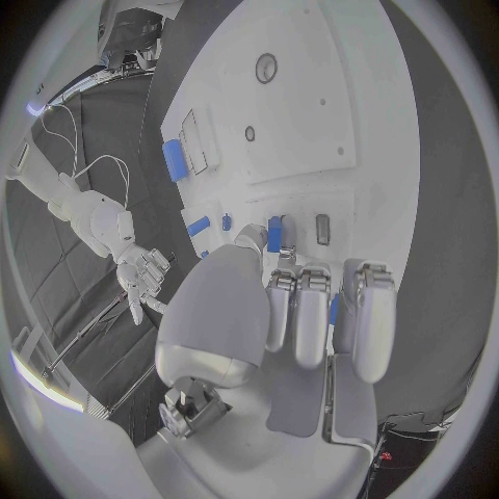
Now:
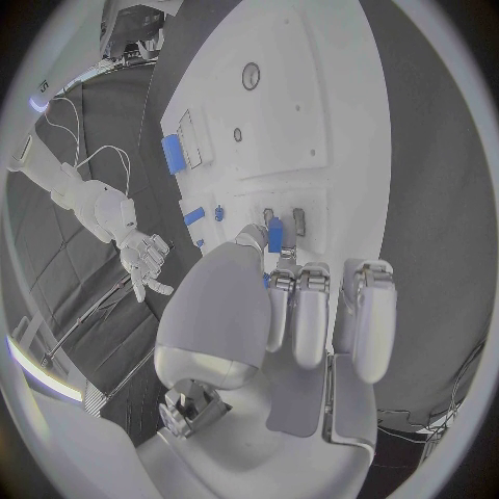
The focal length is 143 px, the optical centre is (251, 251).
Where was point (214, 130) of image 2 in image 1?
[221, 131]
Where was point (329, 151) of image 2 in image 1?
[356, 150]
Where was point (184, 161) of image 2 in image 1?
[187, 167]
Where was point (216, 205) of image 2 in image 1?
[223, 213]
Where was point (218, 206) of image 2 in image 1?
[226, 214]
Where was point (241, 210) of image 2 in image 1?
[253, 218]
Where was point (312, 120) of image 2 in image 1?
[339, 115]
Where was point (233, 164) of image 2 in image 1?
[244, 167]
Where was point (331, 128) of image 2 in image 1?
[358, 125]
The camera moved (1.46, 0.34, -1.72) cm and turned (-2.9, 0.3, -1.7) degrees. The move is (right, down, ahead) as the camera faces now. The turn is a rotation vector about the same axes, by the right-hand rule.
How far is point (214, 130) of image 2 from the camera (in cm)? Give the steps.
In image 1: (221, 131)
Lens distortion: too large to triangulate
Depth ≈ 14.7 cm
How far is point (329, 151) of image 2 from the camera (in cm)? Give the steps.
In image 1: (356, 150)
Lens distortion: too large to triangulate
Depth ≈ 8.6 cm
